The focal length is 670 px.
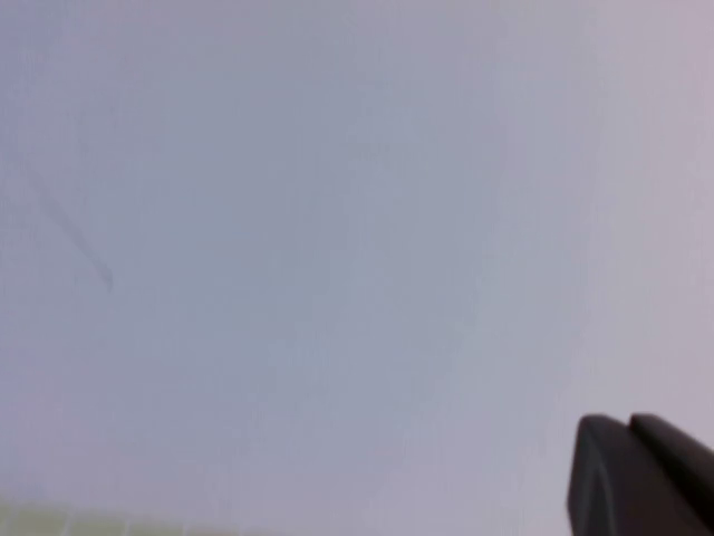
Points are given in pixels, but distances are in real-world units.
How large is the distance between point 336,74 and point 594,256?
0.503ft

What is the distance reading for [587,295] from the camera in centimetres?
34.2

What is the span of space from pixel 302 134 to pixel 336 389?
0.426ft

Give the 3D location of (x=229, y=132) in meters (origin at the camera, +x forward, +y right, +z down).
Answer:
(0.315, -0.058, -0.070)

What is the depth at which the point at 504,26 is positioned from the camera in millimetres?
307

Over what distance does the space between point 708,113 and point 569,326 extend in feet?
0.391

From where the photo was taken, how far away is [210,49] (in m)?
0.306

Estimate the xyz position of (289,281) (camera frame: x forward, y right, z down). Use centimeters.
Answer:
(33.5, -3.2, 0.0)

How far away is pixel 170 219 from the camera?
32.5 cm

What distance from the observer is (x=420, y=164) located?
32.2cm

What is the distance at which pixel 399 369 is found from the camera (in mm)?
349

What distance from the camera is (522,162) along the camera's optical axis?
1.061ft

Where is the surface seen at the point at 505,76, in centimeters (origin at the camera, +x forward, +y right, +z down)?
(31.3, 6.9, -9.5)

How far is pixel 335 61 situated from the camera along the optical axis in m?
0.309

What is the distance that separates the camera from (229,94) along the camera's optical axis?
311 millimetres

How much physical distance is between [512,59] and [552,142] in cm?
4.3

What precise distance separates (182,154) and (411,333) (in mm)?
141

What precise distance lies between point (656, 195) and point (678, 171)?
0.015m
